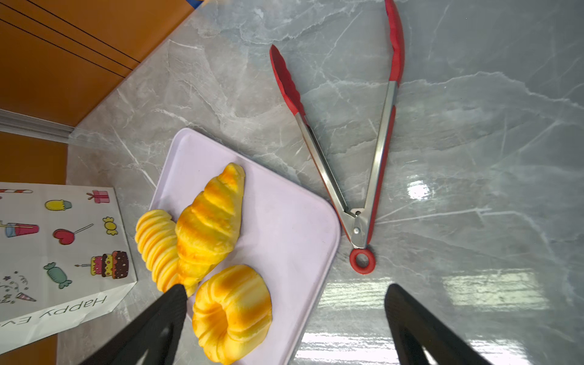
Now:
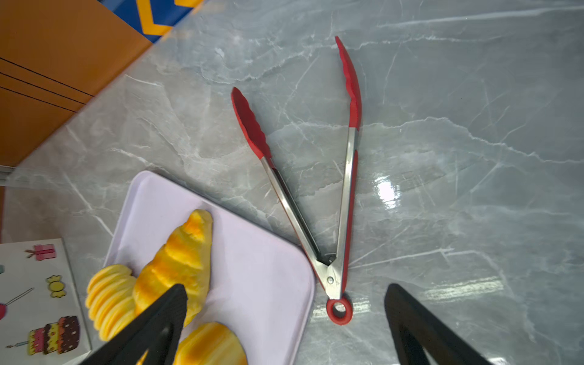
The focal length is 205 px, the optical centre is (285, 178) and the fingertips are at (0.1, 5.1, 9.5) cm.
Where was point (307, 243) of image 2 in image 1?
[335, 197]
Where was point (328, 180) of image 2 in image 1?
[361, 138]
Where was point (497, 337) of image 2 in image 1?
[528, 299]
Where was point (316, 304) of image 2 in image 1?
[339, 255]
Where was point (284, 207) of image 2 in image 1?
[316, 163]
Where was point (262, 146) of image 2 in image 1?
[297, 103]
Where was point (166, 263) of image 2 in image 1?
[204, 205]
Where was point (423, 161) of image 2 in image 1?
[468, 118]
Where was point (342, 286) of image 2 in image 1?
[368, 237]
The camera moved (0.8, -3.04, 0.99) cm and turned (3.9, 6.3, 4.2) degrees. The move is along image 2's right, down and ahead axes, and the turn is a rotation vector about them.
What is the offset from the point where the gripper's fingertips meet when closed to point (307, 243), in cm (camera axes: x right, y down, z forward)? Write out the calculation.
Match in image 1: (335, 197)
Lens distortion: small
Without the rotation = (335, 197) rotated by (-3.9, -6.3, -4.2) degrees = (314, 208)
Parallax in y = 208 - 243 = -35 px
Pixels from centre = 208 - 178 = 30 px
Depth = (focal length * move down - pixels from centre * move ahead) / parallax = (205 * (-3.04) - 30 * 0.99) / (-35) = (-623.2 - 29.7) / (-35) = -652.9 / (-35) = 18.7 cm
Right of the camera: about 1.9 cm
Down from the camera: about 5.5 cm
Offset = (right, down, depth) - fingertips = (1.9, 5.5, 18.7) - (0.1, 5.1, 9.5) = (1.8, 0.4, 9.2) cm
Between the fingers? no
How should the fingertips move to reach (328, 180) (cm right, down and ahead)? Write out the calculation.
Match in image 1: (361, 138)
Lens distortion: small, but non-square pixels can throw off triangulation
Depth: about 21.1 cm
Right of the camera = (x - centre x) * depth / focal length = (328 - 285) * 21.1 / 205 = 4.4 cm
Down from the camera = (y - centre y) * depth / focal length = (180 - 178) * 21.1 / 205 = 0.2 cm
Offset = (right, down, depth) - fingertips = (4.4, 0.2, 21.1) - (0.1, 5.1, 9.5) = (4.3, -4.9, 11.6) cm
Between the fingers? no
